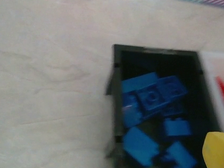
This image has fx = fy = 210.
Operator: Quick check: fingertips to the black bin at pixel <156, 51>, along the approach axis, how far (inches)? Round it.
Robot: Around 7 in
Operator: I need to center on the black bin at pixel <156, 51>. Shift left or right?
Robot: Right
